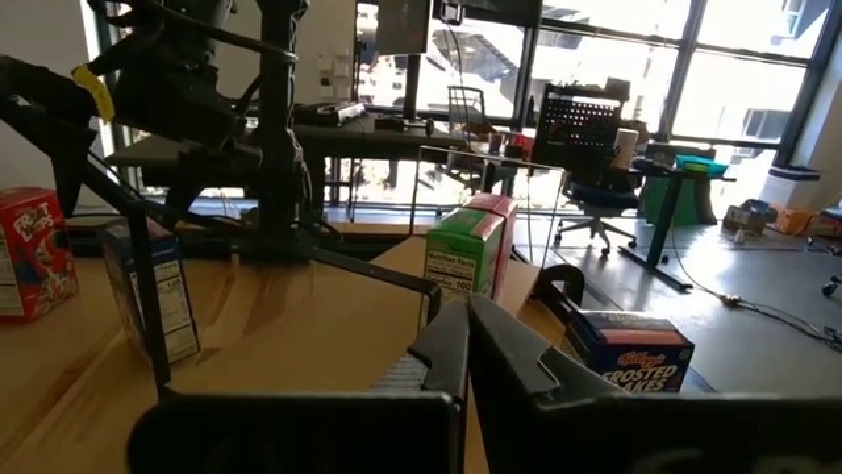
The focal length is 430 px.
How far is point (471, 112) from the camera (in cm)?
345.6
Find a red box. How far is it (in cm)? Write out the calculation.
Location: (40, 283)
Endpoints: (38, 188), (38, 315)
Size in pixels = 315 - 188 = 127 px
Actual size ≈ 12.9 cm
Depth = focal length · actual size / size in pixels = 430 · 12.9 / 127 = 43.7 cm
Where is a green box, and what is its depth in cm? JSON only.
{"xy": [463, 238], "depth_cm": 29.8}
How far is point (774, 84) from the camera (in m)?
4.050
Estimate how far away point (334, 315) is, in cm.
41.5
